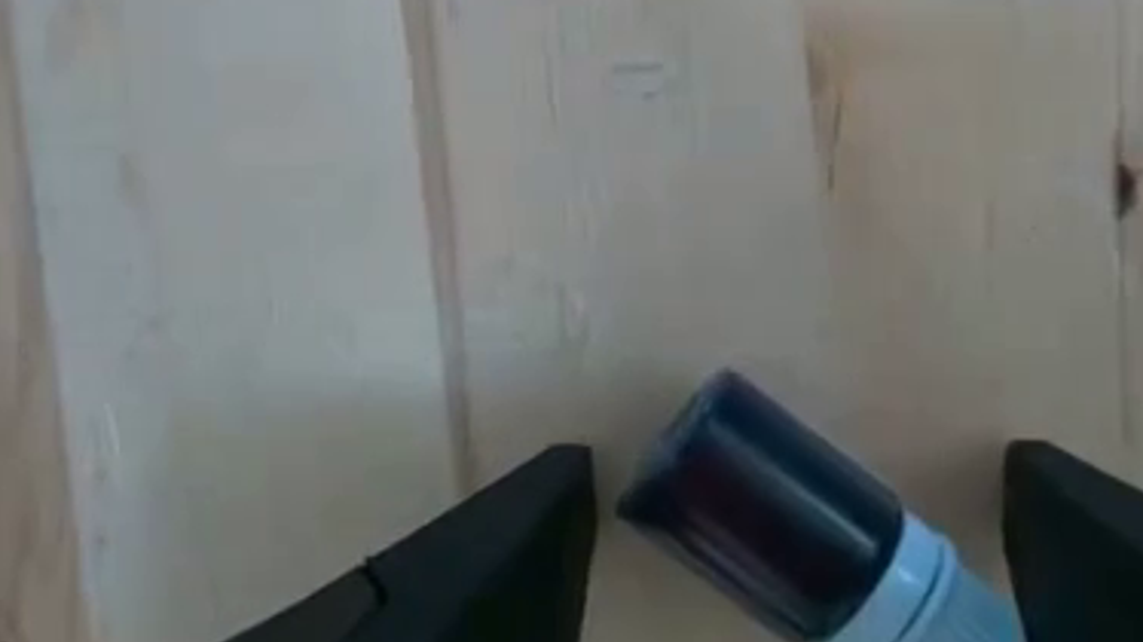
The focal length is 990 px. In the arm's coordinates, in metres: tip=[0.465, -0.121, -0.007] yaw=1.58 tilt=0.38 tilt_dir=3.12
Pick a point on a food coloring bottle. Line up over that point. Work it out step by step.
Food coloring bottle: at (805, 560)
Spot straight below the gripper: (803, 494)
Gap right in the image: about -0.002 m
Gap up in the image: about -0.003 m
Image right, in the arm's axes = (cos(yaw), sin(yaw)) = (cos(1.58), sin(1.58)) = (-0.009, 1.000)
Image up, in the arm's axes = (-sin(yaw), cos(yaw)) = (-1.000, -0.009)
Move = gap right * image right + gap up * image up = -0.002 * (-0.009, 1.000) + (-0.003) * (-1.000, -0.009) = (0.003, -0.002) m
New position = tip + move = (0.465, -0.121) + (0.003, -0.002) = (0.468, -0.123) m
Distance to move = sqrt(0.003^2 + (-0.002)^2) = 0.004 m
Already lined up (within 0.02 m)? 0.004 < 0.02, so yes
